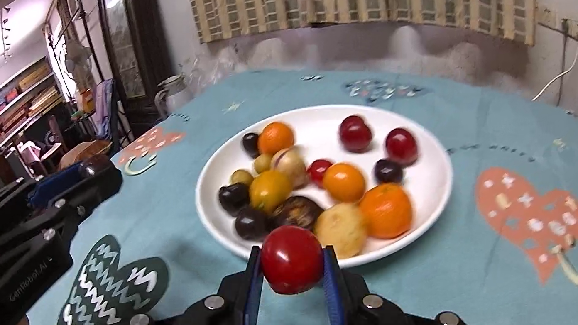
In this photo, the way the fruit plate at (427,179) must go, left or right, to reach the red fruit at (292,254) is left.
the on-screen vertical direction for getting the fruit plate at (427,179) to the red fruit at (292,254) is down
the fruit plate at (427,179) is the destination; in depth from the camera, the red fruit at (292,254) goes farther
